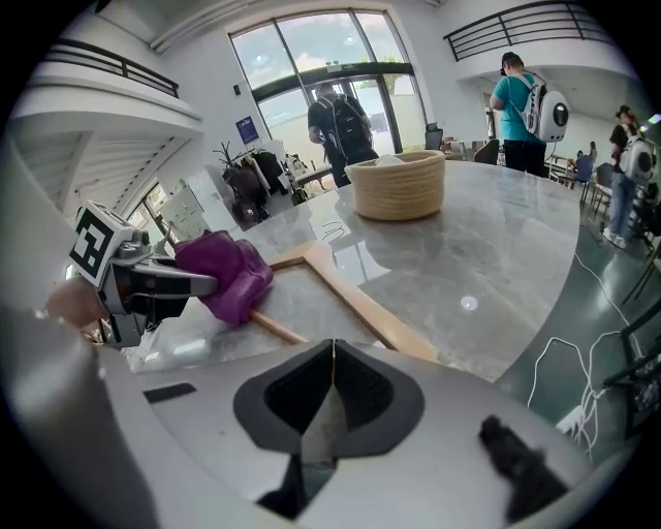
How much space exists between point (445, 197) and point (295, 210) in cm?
47.4

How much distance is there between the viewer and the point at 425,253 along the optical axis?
0.173 metres

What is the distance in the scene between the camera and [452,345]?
0.090 metres

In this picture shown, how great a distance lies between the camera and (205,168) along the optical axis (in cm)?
186.2

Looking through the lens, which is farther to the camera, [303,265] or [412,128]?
[412,128]

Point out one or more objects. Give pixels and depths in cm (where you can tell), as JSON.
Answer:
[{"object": "cloth", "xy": [229, 273], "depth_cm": 18.4}, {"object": "hanger", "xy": [360, 302]}]

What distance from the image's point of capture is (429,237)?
0.194m

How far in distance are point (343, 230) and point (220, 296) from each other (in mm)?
223

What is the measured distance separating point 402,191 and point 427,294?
145mm

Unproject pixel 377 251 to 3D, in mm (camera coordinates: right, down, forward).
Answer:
(58, -16, 205)

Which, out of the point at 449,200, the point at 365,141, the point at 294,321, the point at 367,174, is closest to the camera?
the point at 294,321

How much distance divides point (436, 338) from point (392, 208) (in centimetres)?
18.9

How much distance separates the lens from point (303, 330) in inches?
5.70

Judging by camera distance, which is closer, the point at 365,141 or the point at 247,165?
the point at 365,141

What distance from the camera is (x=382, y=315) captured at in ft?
0.412

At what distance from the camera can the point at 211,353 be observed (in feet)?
0.489

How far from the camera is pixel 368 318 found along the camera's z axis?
0.125m

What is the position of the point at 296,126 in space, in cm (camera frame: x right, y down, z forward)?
(-71.7, -263.5, 240.1)
